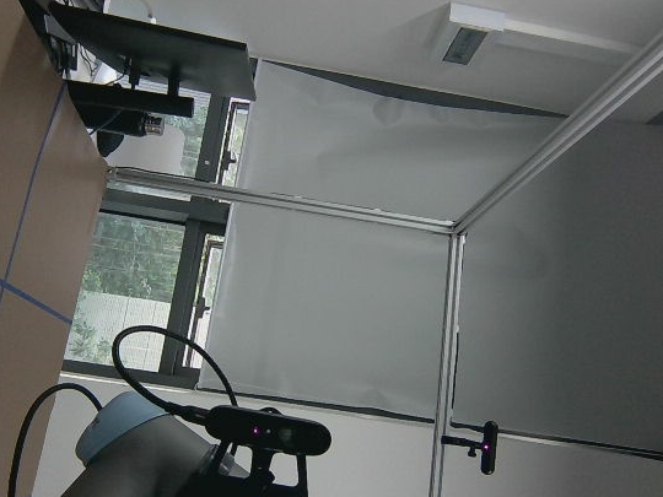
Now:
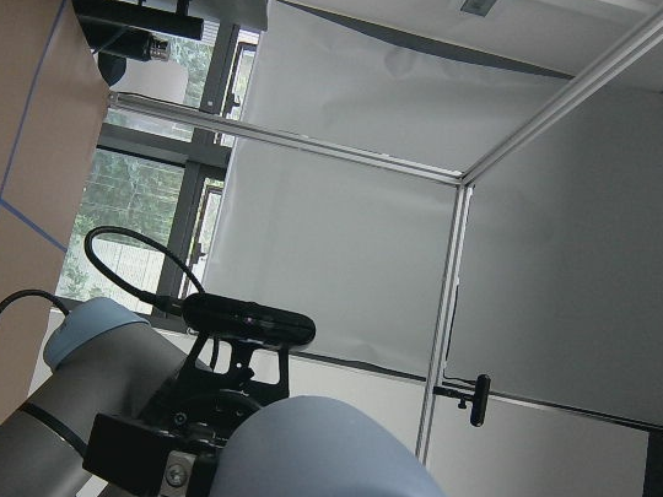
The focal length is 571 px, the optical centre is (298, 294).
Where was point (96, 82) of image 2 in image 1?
[95, 161]
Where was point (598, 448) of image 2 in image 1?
[617, 483]
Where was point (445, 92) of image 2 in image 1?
[434, 137]
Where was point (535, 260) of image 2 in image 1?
[537, 296]
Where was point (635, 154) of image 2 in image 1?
[626, 185]
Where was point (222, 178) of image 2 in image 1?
[222, 233]
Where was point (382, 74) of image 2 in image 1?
[372, 124]
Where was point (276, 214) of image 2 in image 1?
[277, 265]
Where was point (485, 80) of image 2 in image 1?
[473, 123]
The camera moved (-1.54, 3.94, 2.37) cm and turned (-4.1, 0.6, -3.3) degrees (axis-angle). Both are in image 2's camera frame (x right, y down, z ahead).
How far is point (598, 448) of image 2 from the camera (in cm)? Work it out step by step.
Same point in image 1: (617, 483)
Lens distortion: small
Without the rotation = (617, 483) rotated by (4.1, -0.6, 3.3) degrees = (592, 455)
Shift in y = 455 - 448 = 7 px, too small to triangulate
Estimated depth ~ 274.4 cm
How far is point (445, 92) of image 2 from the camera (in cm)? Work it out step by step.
Same point in image 1: (434, 137)
Lens distortion: small
Without the rotation = (434, 137) rotated by (4.1, -0.6, 3.3) degrees = (441, 101)
Shift in y = 101 - 92 = 9 px, too small to triangulate
Estimated depth ~ 304.1 cm
